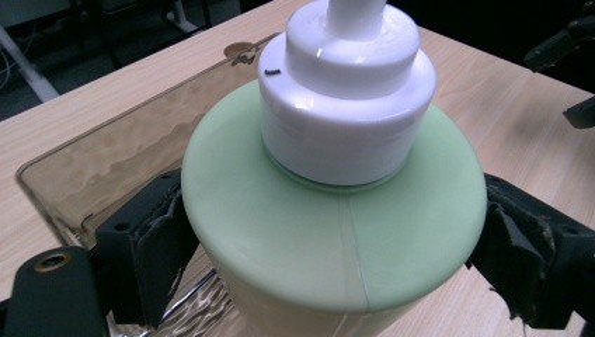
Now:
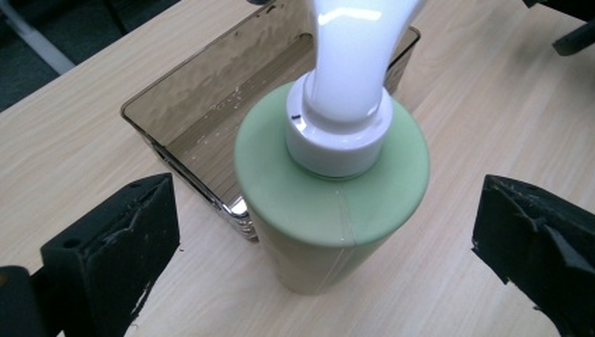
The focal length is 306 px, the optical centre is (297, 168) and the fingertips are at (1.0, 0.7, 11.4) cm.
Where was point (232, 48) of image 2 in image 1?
[187, 103]
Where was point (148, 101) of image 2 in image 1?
[64, 162]
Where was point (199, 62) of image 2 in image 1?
[143, 117]
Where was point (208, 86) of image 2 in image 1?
[152, 147]
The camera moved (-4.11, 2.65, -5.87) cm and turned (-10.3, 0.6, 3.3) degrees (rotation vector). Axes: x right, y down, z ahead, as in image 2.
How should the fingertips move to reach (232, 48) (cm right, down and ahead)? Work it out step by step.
Same point in image 1: (187, 103)
Lens distortion: small
With the camera's turn undone = (187, 103) rotated by (10.3, -0.6, -3.3) degrees = (172, 49)
Disparity in x = 172 - 232 = -60 px
Pixels from centre = 172 - 297 = -125 px
Depth = (focal length * move right - pixels from centre * move ahead) / disparity = (306 * (-4.11) - (-125) * (-5.87)) / (-60) = (-1257.66 - 733.75) / (-60) = -1991.41 / (-60) = 33.2 cm
Right of the camera = (x - centre x) * depth / focal length = (232 - 297) * 33.2 / 306 = -7.1 cm
Down from the camera = (y - centre y) * depth / focal length = (48 - 168) * 33.2 / 306 = -13.0 cm
Offset = (right, down, depth) - fingertips = (-7.1, -13.0, 33.2) - (1.0, 0.7, 11.4) = (-8.1, -13.7, 21.8) cm
Would the fingertips close on that exact spot? no
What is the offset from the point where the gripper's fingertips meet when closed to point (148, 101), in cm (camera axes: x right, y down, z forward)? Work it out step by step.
Same point in image 1: (64, 162)
Lens distortion: small
With the camera's turn undone = (64, 162) rotated by (10.3, -0.6, -3.3) degrees = (54, 120)
Disparity in x = 54 - 148 = -94 px
Pixels from centre = 54 - 297 = -243 px
Depth = (focal length * move right - pixels from centre * move ahead) / disparity = (306 * (-4.11) - (-243) * (-5.87)) / (-94) = (-1257.66 - 1426.41) / (-94) = -2684.07 / (-94) = 28.6 cm
Right of the camera ~ -14.1 cm
Down from the camera ~ -6.3 cm
Offset = (right, down, depth) - fingertips = (-14.1, -6.3, 28.6) - (1.0, 0.7, 11.4) = (-15.1, -7.0, 17.2) cm
Would the fingertips close on that exact spot? no
